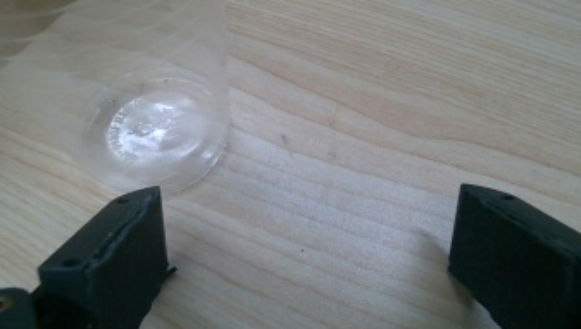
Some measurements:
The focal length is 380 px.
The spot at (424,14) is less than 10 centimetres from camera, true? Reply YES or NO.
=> NO
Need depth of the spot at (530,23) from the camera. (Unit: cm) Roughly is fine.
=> approximately 16 centimetres
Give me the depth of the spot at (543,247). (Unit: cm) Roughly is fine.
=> approximately 6 centimetres
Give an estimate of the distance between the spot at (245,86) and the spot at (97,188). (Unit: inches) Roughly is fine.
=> approximately 2 inches
